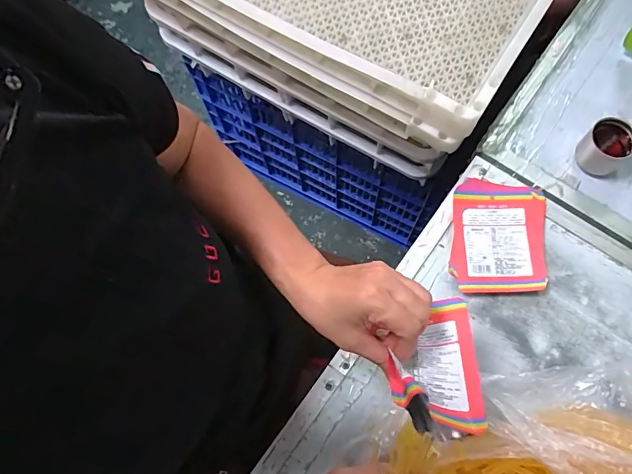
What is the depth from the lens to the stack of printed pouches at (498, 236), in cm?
55.6
